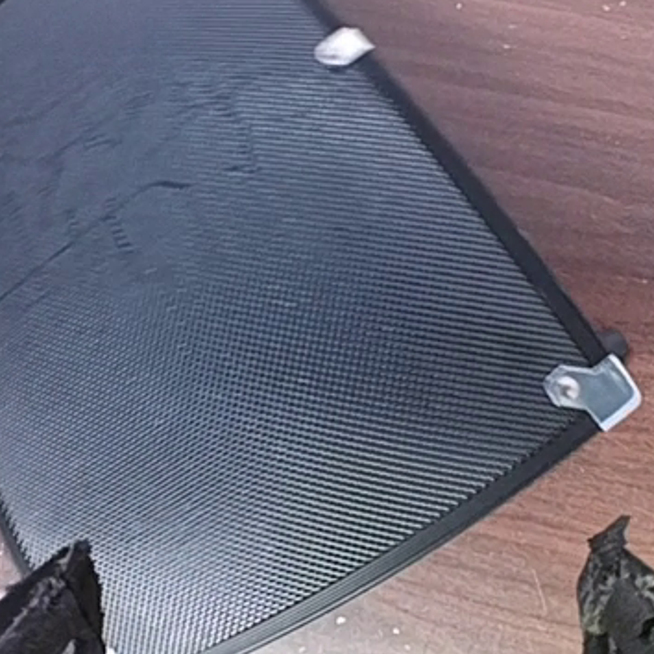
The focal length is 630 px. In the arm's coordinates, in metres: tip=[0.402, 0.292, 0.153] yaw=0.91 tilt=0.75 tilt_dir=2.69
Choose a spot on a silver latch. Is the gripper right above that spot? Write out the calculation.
Silver latch: pixel (605, 392)
Where the gripper would land: (391, 529)
Gap right in the picture ≈ 0.061 m
Gap up in the picture ≈ 0.035 m
Picture right, in the arm's axes = (cos(yaw), sin(yaw)) = (cos(0.91), sin(0.91)) = (0.614, 0.790)
Picture up, in the arm's axes = (-sin(yaw), cos(yaw)) = (-0.790, 0.614)
Move = gap right × picture right + gap up × picture up = 0.061 × (0.614, 0.790) + 0.035 × (-0.790, 0.614) = (0.010, 0.070) m
Goal = tip + move = (0.402, 0.292) + (0.010, 0.070) = (0.412, 0.362) m
Length of the move = √(0.010² + 0.070²) = 0.071 m
Lined up (within 0.02 m)? 0.071 ≥ 0.02, so no
